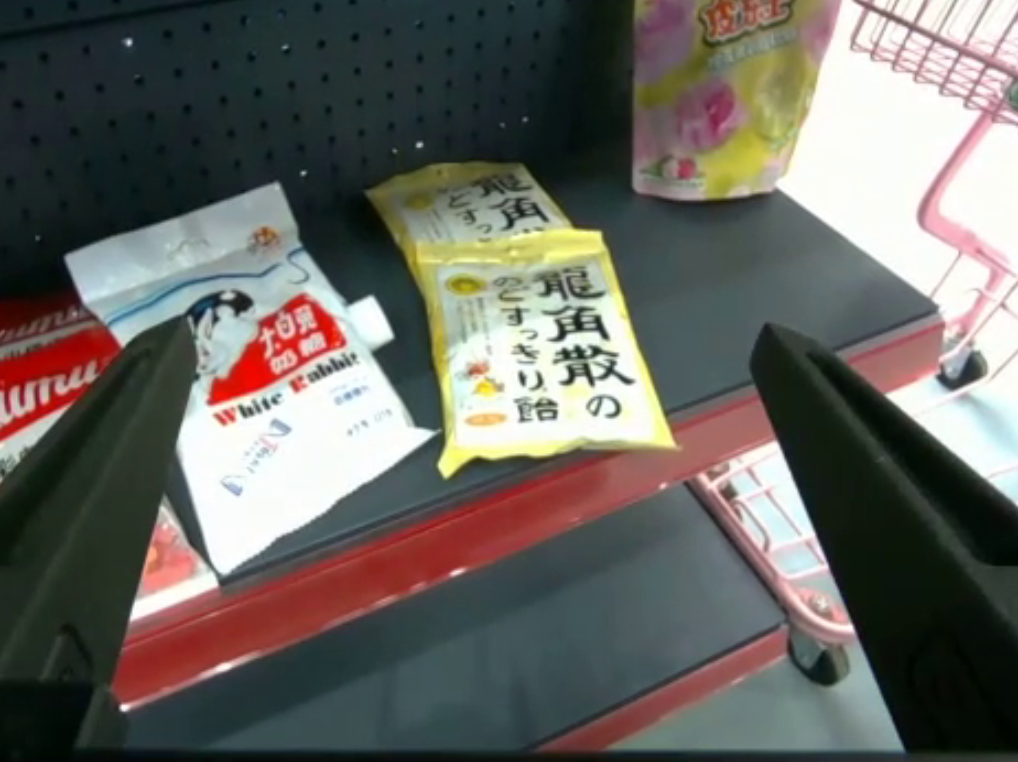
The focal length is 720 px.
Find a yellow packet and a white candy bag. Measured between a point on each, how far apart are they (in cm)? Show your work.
Yellow packet: at (549, 395), depth ≈ 41.7 cm
White candy bag: at (296, 430), depth ≈ 39.6 cm
Gap in the image plane ≈ 14.3 cm
Depth gap = 41.7 − 39.6 = 2.1 cm
Total distance = √(gap in the image plane² + depth gap²) = √(14.3² + 2.1²) = 14.5 cm
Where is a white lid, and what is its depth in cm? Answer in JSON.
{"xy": [364, 311], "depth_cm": 45.6}
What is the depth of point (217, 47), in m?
0.467
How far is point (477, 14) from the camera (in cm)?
52.4
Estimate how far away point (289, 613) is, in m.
0.383
